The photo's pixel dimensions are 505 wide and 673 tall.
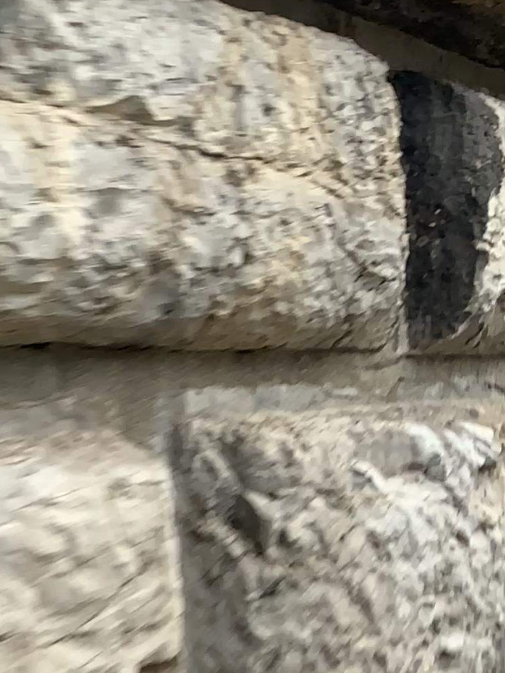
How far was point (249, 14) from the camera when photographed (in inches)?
40.2

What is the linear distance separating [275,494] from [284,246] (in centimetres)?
23

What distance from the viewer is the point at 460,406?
133cm

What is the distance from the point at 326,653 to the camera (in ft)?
3.27

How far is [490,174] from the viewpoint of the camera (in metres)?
1.34

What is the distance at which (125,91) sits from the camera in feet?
2.91

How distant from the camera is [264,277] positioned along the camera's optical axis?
1.01 m

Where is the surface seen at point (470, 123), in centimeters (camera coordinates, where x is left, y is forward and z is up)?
(-26, 130, 25)

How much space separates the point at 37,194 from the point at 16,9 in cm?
14

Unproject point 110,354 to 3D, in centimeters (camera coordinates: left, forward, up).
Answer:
(13, 99, -2)

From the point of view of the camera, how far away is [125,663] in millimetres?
816

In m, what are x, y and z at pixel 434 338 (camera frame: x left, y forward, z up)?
(-0.22, 1.32, 0.00)

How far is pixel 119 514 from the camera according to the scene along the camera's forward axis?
0.83 m

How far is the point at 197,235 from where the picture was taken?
93 centimetres
